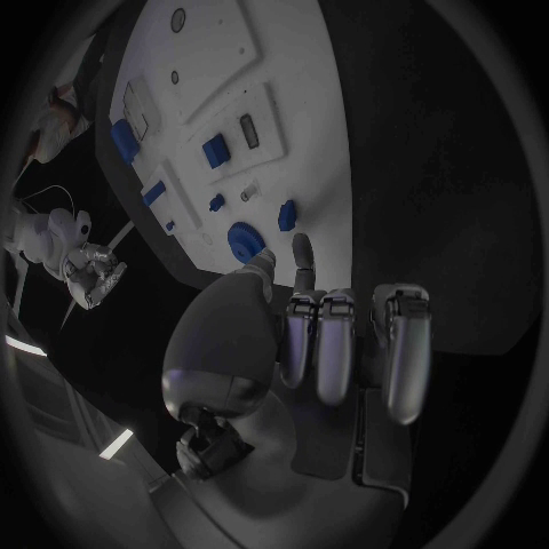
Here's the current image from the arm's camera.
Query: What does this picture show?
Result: A robotic hand reaches toward a white table with blue pieces and pale boards on it, with another robot hand off to the left.
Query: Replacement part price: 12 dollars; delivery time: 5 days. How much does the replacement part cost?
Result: The replacement part costs 12 dollars.
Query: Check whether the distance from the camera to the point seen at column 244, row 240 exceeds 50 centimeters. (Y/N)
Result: N.
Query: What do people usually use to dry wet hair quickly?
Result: A hair dryer
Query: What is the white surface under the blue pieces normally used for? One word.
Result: Working
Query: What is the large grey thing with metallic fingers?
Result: A robotic hand
